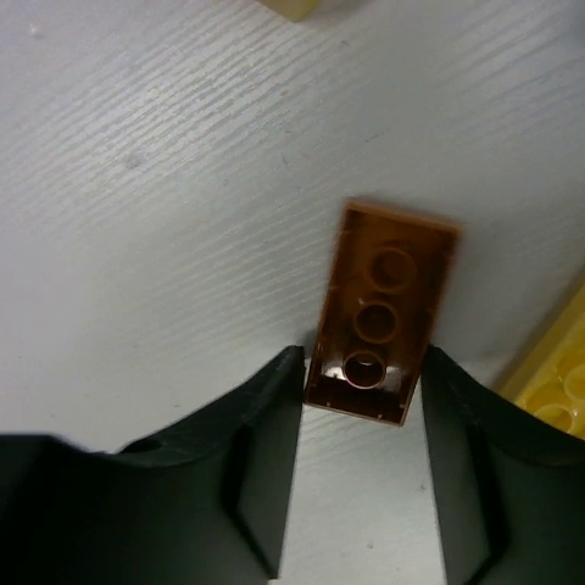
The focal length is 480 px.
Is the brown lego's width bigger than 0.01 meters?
Yes.
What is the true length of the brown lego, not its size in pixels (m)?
0.064 meters.
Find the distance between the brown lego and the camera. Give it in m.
0.134 meters.
